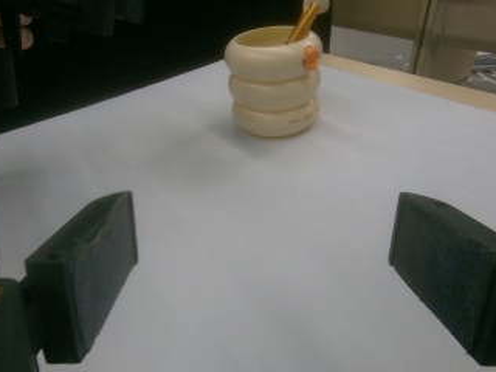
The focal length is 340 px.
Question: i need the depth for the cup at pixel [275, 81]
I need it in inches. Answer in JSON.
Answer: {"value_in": 13.3}

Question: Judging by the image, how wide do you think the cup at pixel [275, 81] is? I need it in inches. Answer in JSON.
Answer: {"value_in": 3.8}

